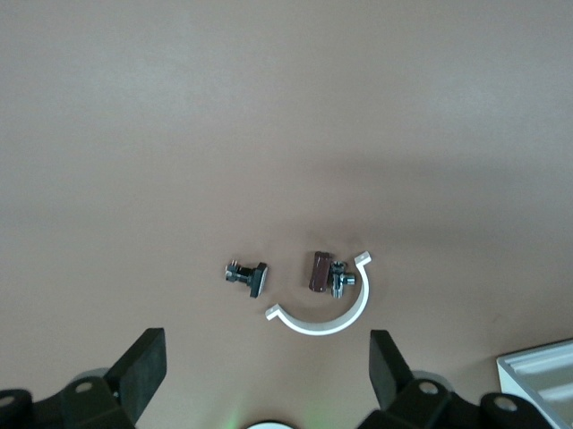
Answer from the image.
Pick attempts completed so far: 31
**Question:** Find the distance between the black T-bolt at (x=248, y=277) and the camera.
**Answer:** 0.559 metres.

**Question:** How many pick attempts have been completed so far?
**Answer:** 31 pick attempts

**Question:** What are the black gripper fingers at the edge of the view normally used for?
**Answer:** They are normally used for grasping and holding objects.

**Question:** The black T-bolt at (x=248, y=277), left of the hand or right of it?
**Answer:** Left.

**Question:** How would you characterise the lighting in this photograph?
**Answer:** The lighting is soft and diffuse, with only faint shadows on the surface.

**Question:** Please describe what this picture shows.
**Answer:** A robot's or hand-held gripper's two black fingers appear at the bottom edge above a plain, light greyish surface holding a curved white piece, two small dark fittings with metallic parts, and part of a white container at the right.

